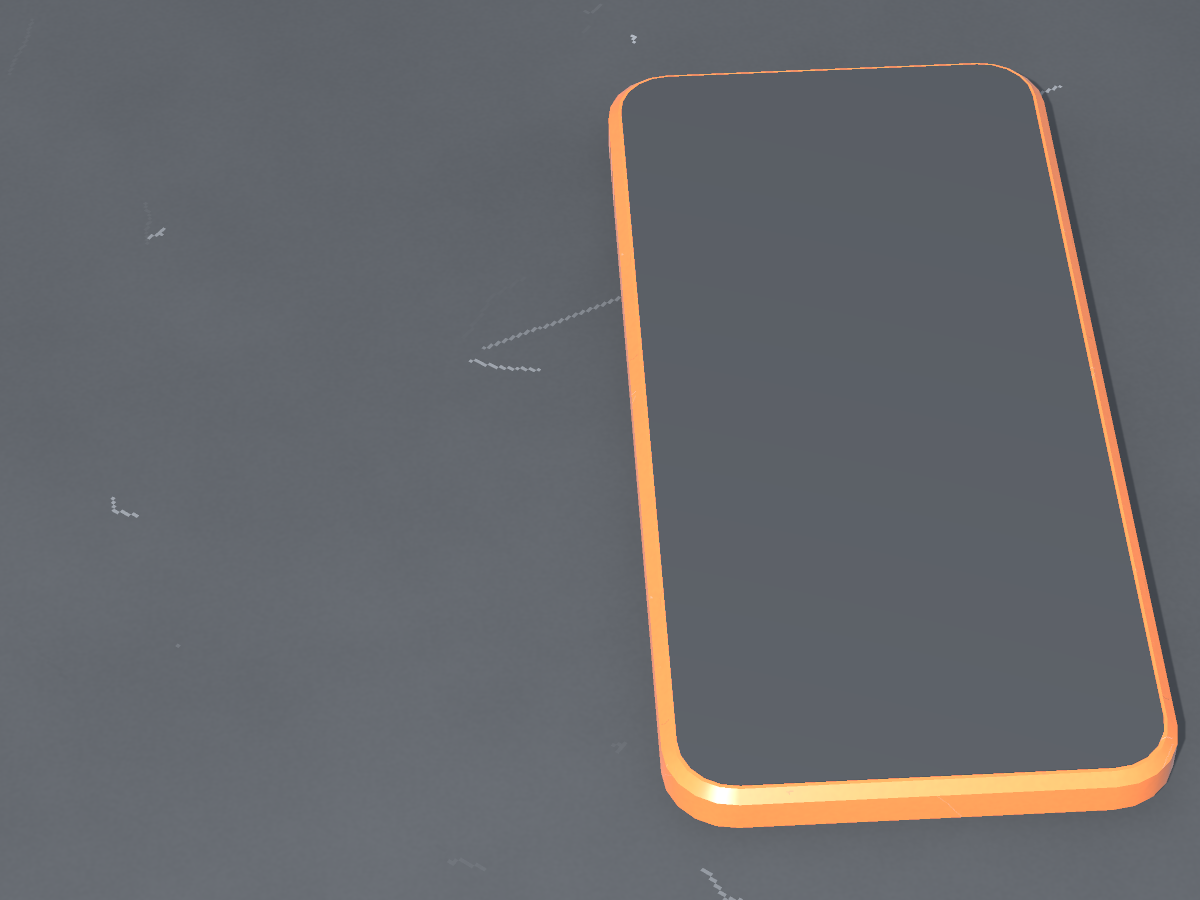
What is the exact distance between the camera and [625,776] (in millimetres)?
443

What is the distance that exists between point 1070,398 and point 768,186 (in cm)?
6.1

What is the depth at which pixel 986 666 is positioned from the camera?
1.458 feet

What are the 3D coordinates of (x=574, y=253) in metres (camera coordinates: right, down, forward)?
(-0.004, -0.030, 0.508)

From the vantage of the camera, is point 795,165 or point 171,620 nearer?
point 171,620

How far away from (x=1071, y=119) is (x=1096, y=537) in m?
0.09

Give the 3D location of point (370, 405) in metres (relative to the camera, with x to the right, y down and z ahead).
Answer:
(-0.033, -0.006, 0.488)

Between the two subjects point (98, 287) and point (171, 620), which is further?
point (98, 287)

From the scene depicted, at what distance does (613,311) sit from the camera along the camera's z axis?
50.0 centimetres

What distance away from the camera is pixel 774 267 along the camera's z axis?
495mm

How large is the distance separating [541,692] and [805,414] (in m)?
0.06

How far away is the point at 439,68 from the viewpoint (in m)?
0.54

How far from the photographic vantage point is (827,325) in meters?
0.49

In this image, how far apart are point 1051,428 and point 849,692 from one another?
0.185ft

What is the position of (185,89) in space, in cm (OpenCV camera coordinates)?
(-6.6, -5.8, 53.4)

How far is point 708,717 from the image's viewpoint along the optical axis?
43.9 cm

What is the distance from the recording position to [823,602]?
45.2 centimetres

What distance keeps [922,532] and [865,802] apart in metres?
0.04

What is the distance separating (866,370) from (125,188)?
0.399ft

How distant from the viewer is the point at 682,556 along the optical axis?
0.46 metres
